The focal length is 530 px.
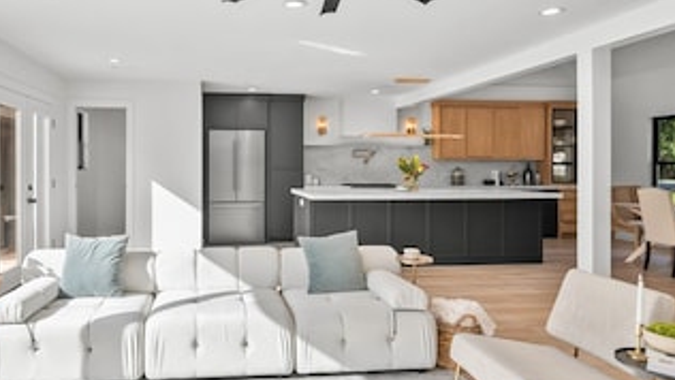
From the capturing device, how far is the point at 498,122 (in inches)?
369

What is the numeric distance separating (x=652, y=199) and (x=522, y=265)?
63.6 inches

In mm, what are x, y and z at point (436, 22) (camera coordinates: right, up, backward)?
(826, 1462, -4697)

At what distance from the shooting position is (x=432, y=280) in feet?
19.8

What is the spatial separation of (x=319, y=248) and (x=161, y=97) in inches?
183

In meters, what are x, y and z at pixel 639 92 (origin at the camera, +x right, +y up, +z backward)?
(4.76, 1.57, -9.06)

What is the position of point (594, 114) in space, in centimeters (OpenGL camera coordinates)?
(224, 68, -497)

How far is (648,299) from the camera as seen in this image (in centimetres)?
237

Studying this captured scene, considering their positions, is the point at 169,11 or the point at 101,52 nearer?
the point at 169,11

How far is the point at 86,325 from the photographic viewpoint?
114 inches

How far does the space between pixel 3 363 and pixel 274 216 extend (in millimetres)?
5852

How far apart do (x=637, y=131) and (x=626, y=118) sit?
11.3 inches

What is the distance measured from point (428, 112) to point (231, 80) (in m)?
3.66

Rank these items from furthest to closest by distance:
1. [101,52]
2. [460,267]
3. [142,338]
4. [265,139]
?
[265,139] > [460,267] > [101,52] > [142,338]

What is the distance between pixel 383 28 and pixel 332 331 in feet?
9.47

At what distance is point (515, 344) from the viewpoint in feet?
9.01

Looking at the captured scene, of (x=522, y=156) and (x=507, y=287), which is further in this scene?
(x=522, y=156)

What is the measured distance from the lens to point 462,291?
18.2ft

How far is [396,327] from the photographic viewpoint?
3.31 metres

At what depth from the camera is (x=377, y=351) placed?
326cm

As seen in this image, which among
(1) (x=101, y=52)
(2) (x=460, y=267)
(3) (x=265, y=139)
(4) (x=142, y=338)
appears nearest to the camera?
(4) (x=142, y=338)

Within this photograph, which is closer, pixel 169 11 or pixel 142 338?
pixel 142 338

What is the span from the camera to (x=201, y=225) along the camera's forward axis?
7.51 meters
